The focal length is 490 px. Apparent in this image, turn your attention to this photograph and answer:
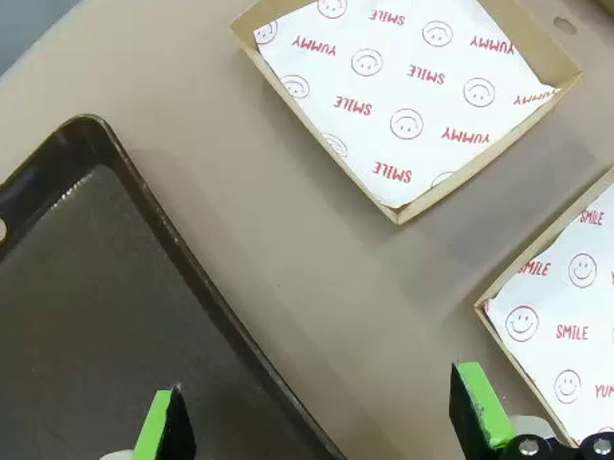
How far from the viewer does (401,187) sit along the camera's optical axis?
24.4 cm

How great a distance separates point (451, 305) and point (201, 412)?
141 millimetres

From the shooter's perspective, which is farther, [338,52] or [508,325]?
[338,52]

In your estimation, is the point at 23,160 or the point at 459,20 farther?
the point at 23,160

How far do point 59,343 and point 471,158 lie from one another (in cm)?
25.5

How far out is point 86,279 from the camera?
0.859 feet

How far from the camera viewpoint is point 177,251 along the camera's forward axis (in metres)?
0.253

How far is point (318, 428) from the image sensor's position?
0.699ft

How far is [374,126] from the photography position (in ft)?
0.826

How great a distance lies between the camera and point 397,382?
0.233 m

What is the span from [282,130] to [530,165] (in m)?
0.136

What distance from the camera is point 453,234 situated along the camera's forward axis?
0.791 ft

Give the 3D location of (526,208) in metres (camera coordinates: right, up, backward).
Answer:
(0.115, 0.011, -0.237)

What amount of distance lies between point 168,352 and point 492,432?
0.192 metres

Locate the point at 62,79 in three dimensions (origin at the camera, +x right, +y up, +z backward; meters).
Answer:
(-0.168, 0.102, -0.292)

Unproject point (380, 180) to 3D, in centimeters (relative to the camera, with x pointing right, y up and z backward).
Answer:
(3.7, 2.5, -24.6)

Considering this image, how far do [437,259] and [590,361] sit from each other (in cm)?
10.1

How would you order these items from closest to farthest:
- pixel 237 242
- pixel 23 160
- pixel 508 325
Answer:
pixel 508 325 → pixel 237 242 → pixel 23 160

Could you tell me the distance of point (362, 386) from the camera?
0.772 ft

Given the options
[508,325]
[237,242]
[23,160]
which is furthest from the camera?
[23,160]

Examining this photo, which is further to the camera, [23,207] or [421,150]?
[23,207]

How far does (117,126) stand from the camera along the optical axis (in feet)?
0.915

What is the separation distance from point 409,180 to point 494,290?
0.230 feet
